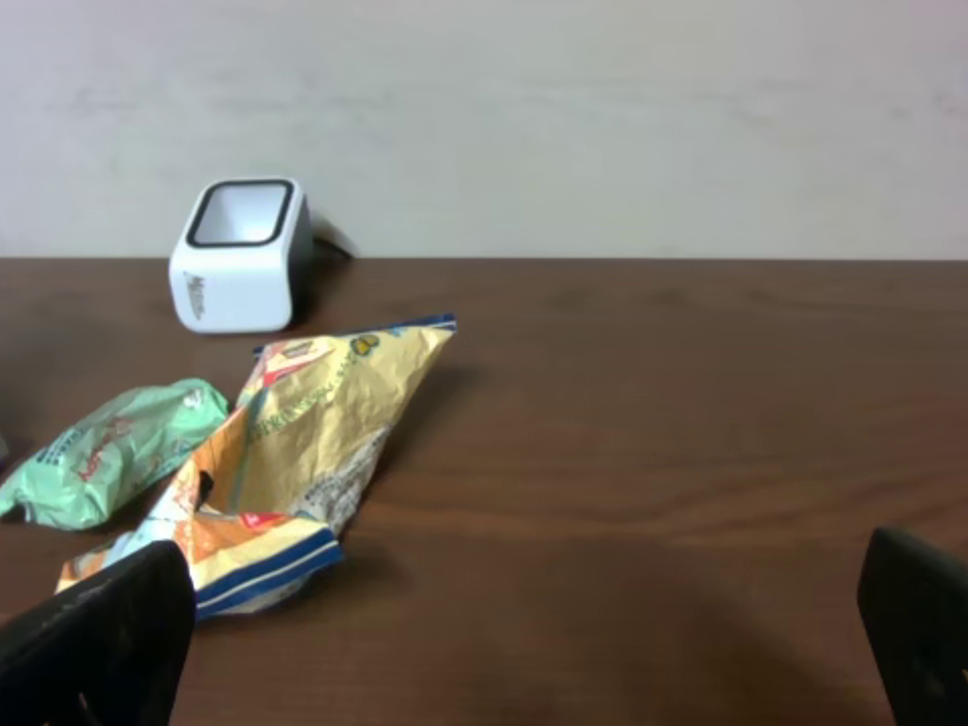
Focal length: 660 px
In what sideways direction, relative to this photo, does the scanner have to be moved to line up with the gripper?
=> right
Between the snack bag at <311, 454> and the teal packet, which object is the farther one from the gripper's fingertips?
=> teal packet
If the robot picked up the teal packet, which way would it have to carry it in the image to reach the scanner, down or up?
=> up
